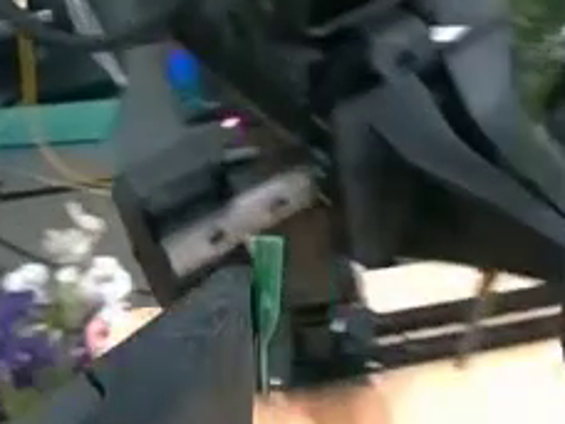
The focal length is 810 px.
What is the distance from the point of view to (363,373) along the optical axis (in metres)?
0.874

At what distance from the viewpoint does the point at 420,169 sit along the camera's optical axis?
22.3cm

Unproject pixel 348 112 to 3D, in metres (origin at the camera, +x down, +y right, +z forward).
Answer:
(-0.029, 0.019, 0.229)

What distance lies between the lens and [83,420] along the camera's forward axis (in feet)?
0.224

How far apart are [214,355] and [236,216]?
6.24 inches

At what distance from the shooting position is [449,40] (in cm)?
24.8

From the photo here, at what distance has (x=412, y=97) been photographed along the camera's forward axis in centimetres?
23.2

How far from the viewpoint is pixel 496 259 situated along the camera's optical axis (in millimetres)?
224

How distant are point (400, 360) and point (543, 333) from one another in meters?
0.163

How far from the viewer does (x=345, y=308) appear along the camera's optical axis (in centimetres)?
90.0

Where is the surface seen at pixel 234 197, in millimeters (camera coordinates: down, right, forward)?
(-5, -14, 245)

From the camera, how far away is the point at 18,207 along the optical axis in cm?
312.9

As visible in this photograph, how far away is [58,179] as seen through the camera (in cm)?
323.6

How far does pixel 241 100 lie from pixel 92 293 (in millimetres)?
323

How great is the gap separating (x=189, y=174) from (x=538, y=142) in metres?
0.099

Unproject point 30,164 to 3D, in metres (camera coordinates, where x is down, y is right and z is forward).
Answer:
(-0.199, -1.024, 3.382)

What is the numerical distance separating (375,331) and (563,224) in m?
0.724

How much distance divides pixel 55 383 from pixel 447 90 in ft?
1.357
